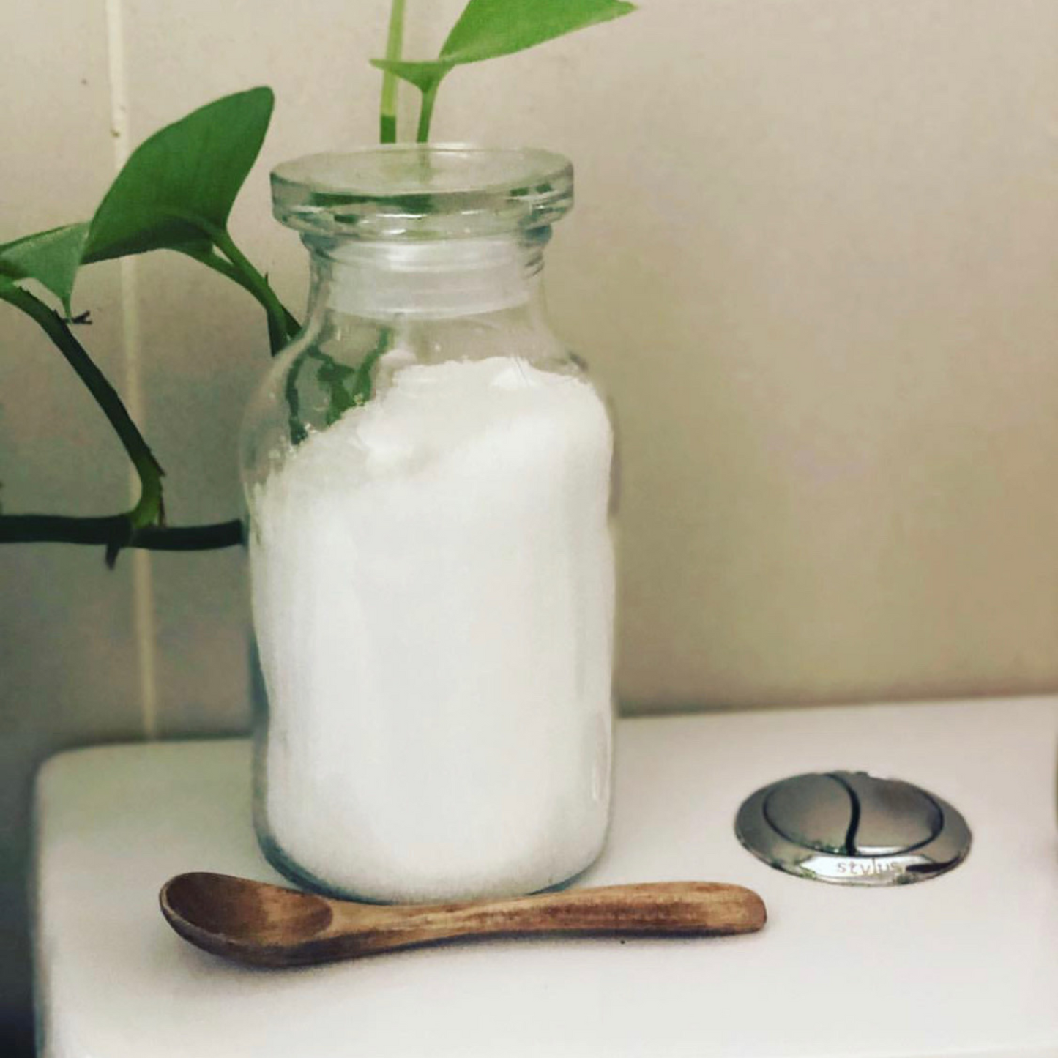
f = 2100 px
> How wide do my fingers need to spread to hold the spoon handle at (562, 917)?
I'd estimate 0.8 cm.
> Held next to each other, which is bigger, the glass jar at (427, 537) or the chrome flush button at (851, 829)?
The glass jar, I'd say.
> Edge to edge, how wide is the glass jar at (427, 537)?
I'd put it at 7.1 cm.
> The glass jar lid at (422, 190) — depth?
The camera is 40.2 cm from the glass jar lid at (422, 190).
